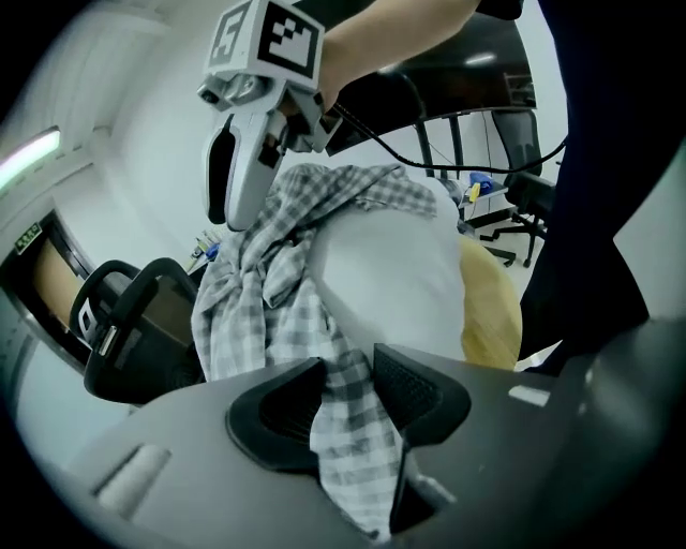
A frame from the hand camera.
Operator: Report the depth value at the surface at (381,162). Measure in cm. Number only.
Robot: 95.3
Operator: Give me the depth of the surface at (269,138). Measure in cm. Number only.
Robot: 10.4
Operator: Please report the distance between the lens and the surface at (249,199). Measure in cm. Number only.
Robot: 12.1
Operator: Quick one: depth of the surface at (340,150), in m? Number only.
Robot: 0.573
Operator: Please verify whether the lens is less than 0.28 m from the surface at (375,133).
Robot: no
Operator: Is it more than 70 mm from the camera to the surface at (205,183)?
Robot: yes
